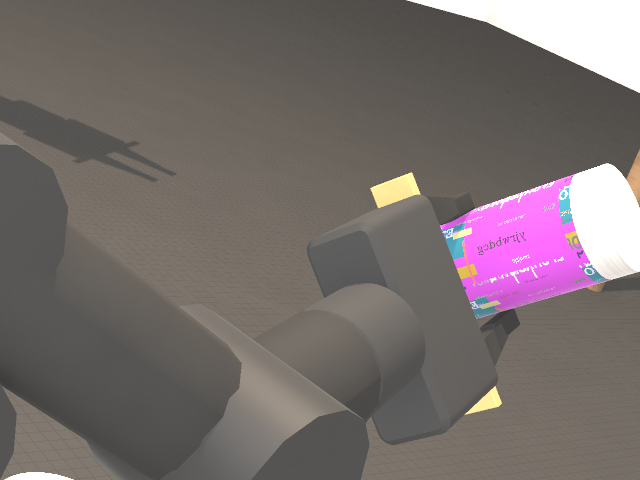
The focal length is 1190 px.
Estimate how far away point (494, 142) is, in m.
2.185
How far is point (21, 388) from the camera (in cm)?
35.9
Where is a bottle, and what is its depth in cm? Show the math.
Position in the image: (547, 241)
Edge pixels: (530, 190), (565, 292)
Size in the image = √((565 − 530)² + (292 − 190)²) = 108 px
True size ≈ 5.4 cm
Depth = focal length × true size / size in the image = 1190 × 5.4 / 108 = 59.5 cm
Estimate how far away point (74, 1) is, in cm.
204.0
